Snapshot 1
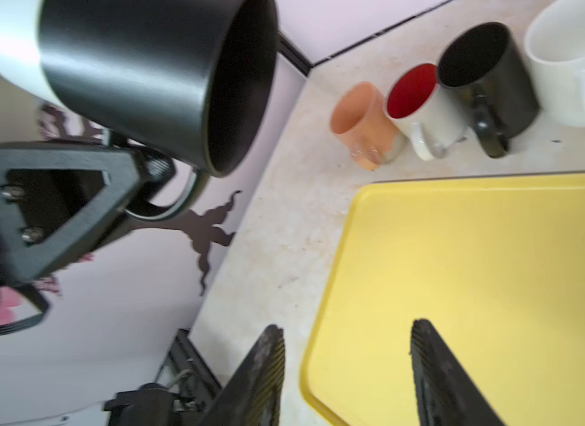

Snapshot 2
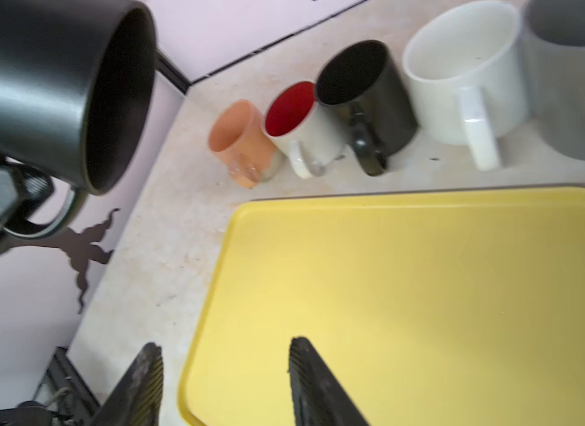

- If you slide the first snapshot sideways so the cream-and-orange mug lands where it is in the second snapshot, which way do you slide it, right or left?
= left
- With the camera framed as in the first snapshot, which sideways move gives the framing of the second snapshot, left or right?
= right
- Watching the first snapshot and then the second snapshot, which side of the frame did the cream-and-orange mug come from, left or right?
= right
